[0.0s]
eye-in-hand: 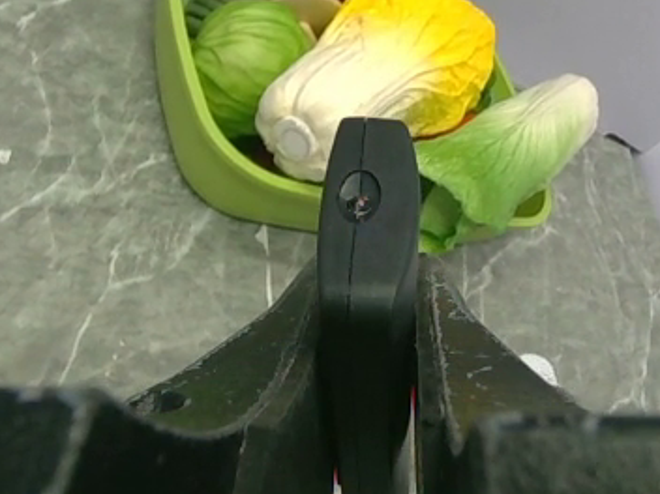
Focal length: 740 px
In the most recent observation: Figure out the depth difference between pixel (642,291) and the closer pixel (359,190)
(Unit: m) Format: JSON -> {"answer_m": 0.713}
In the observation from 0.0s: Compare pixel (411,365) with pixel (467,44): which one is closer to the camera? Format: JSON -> {"answer": "pixel (411,365)"}
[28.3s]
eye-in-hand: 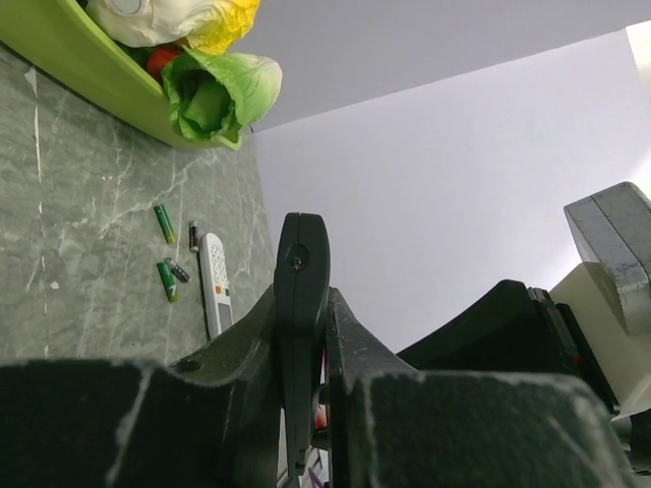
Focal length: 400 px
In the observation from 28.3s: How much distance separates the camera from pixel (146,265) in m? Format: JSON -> {"answer_m": 0.392}
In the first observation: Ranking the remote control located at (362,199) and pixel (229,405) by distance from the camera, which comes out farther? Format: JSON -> {"answer": "remote control located at (362,199)"}
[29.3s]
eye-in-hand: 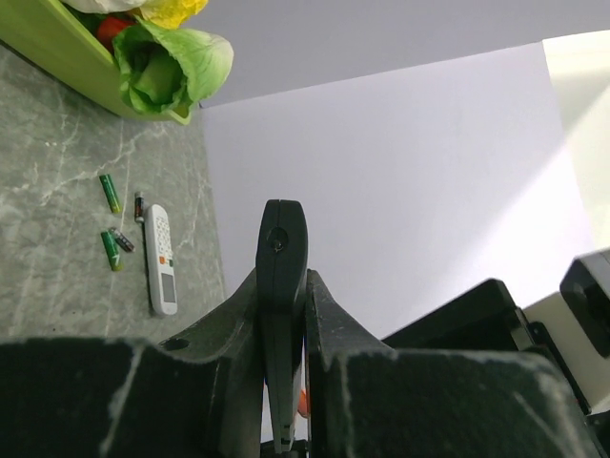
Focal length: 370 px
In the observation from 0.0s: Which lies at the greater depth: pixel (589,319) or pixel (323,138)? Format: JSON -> {"answer": "pixel (589,319)"}
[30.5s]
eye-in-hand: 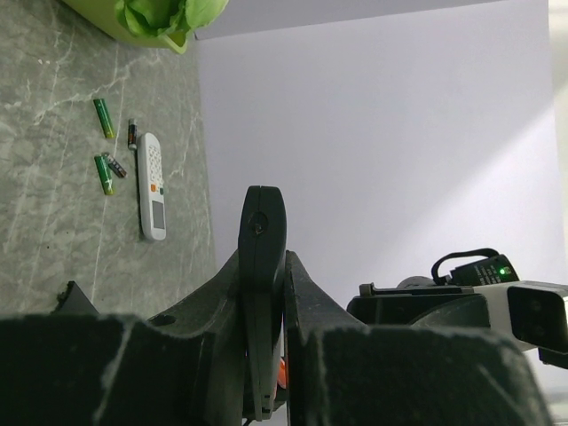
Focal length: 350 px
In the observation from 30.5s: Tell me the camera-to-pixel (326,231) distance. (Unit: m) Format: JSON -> {"answer_m": 0.841}
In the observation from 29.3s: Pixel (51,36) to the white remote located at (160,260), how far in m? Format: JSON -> {"answer_m": 0.261}
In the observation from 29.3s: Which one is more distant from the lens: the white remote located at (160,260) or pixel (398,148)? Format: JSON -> {"answer": "pixel (398,148)"}
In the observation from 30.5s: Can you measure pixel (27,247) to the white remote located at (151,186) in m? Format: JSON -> {"answer_m": 0.197}
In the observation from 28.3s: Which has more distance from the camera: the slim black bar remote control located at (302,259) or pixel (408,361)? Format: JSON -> {"answer": "pixel (408,361)"}
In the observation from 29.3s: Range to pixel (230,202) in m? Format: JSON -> {"answer_m": 0.901}
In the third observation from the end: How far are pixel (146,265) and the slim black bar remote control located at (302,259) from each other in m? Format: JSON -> {"answer_m": 0.336}
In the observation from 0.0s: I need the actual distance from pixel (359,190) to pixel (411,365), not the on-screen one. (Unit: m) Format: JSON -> {"answer_m": 0.029}
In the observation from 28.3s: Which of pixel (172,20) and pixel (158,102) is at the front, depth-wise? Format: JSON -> {"answer": "pixel (172,20)"}
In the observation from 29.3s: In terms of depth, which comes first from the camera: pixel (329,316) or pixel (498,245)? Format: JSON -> {"answer": "pixel (329,316)"}
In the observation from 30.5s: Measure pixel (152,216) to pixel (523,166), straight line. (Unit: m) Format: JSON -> {"answer_m": 0.844}
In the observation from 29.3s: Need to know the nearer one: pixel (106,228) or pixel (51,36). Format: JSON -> {"answer": "pixel (51,36)"}
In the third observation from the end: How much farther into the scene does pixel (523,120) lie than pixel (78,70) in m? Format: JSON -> {"answer_m": 0.571}
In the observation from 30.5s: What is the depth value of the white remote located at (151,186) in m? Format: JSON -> {"answer_m": 0.449}
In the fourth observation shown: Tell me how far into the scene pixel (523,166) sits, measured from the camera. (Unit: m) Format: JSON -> {"answer_m": 0.825}
